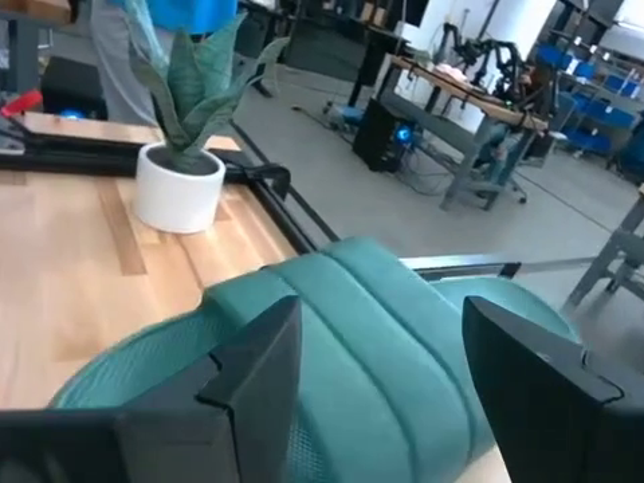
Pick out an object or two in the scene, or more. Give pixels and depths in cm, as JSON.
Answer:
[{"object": "white pot", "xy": [180, 180], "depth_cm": 48.9}]

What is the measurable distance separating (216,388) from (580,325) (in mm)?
2872

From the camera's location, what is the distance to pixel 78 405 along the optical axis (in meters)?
0.13

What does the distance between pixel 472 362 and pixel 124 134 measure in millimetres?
700

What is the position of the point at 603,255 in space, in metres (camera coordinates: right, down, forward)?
(1.777, 0.089, 2.636)

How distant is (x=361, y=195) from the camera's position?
3.12m

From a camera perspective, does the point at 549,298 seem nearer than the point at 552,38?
Yes

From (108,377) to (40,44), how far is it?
1.59m

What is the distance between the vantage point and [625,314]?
8.993ft

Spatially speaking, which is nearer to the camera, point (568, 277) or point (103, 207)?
point (103, 207)

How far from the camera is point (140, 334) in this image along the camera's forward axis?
6.17 inches

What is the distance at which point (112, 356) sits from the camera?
0.14 meters

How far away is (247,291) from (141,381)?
0.145 feet

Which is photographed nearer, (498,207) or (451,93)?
(451,93)

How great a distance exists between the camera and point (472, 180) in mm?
3495

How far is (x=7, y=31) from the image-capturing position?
1284 millimetres

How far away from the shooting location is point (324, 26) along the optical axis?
494.0cm

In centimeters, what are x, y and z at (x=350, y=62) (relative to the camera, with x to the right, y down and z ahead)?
(34.7, -212.2, 514.4)
